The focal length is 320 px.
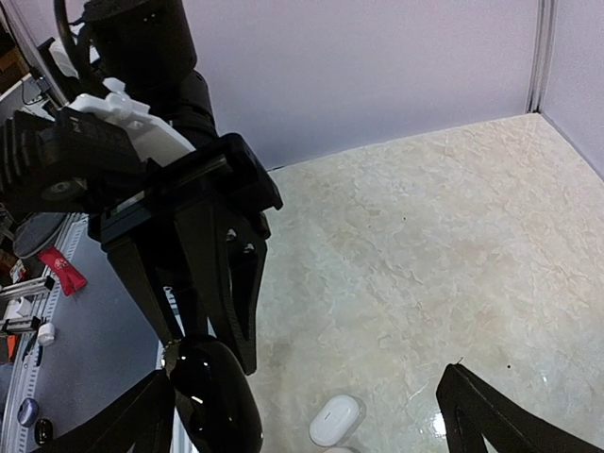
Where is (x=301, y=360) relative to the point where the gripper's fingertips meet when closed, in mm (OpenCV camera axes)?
(-3, 121, 296)

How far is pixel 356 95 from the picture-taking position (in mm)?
594

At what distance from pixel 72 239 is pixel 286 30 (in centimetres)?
72.9

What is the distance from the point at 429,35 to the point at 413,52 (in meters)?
0.048

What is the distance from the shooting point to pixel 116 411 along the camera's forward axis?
0.208ft

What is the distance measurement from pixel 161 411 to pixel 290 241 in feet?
1.448

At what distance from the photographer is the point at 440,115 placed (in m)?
0.639

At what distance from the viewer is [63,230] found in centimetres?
75.0

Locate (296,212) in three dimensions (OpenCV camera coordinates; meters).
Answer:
(-0.011, -0.022, 0.561)

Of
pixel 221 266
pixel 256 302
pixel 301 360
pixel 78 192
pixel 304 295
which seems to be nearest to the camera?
pixel 78 192

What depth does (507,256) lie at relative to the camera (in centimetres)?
40.2

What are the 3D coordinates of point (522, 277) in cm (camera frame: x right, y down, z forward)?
(30.6, 7.3, 37.4)

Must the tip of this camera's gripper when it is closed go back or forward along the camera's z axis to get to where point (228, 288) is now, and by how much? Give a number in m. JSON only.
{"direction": "forward", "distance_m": 0.042}

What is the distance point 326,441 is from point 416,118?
619 mm

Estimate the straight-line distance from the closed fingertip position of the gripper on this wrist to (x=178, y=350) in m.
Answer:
0.054

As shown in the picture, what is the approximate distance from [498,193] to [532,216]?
0.072 metres

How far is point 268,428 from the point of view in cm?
33.9

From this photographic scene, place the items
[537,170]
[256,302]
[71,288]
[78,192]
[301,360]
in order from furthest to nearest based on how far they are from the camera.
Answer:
1. [71,288]
2. [537,170]
3. [301,360]
4. [256,302]
5. [78,192]

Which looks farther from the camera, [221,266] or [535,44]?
[535,44]

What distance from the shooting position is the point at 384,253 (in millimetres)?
464

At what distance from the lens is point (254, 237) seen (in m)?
0.170

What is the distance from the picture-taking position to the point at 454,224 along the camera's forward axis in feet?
1.515

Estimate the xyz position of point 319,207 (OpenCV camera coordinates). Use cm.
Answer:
(2.8, -3.1, 55.6)

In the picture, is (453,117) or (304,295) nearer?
(304,295)

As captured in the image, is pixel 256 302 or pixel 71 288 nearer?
pixel 256 302

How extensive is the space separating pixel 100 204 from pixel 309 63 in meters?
0.524

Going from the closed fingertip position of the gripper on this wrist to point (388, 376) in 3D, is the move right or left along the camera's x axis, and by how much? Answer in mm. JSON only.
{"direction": "right", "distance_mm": 101}
